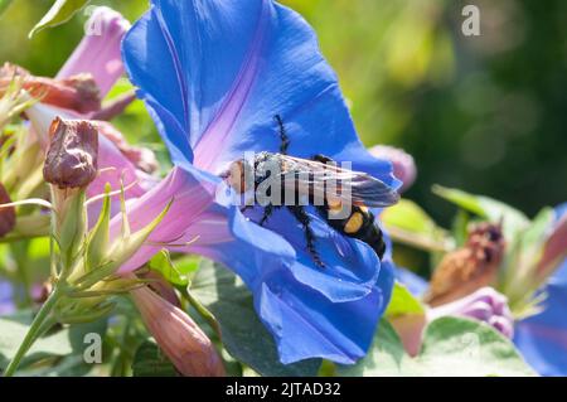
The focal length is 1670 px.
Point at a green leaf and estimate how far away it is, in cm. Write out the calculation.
Location: (441, 352)
Edge pixels: (338, 367), (517, 352)
Apparent size = √((517 - 338)² + (367 - 352)²) = 180 px
Real size ≈ 5.0 cm
Depth = focal length × real size / apparent size = 1670 × 5.0 / 180 = 46.4 cm
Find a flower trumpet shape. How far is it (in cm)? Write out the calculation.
Location: (178, 335)
Edge pixels: (135, 290), (216, 376)
Apparent size = √((216 - 135)² + (376 - 290)²) = 118 px
Real size ≈ 2.9 cm
Depth = focal length × real size / apparent size = 1670 × 2.9 / 118 = 41.0 cm
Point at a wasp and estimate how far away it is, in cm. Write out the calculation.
Location: (314, 192)
Edge pixels: (232, 163), (381, 231)
Apparent size = √((381 - 232)² + (231 - 163)²) = 164 px
Real size ≈ 4.1 cm
Depth = focal length × real size / apparent size = 1670 × 4.1 / 164 = 41.7 cm
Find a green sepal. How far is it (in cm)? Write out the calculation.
Location: (98, 236)
Edge pixels: (91, 270), (108, 184)
Apparent size = √((108 - 91)² + (270 - 184)²) = 88 px
Real size ≈ 2.0 cm
Depth = focal length × real size / apparent size = 1670 × 2.0 / 88 = 38.0 cm
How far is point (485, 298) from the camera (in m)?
0.478
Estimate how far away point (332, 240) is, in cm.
43.4
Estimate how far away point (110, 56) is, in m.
0.453
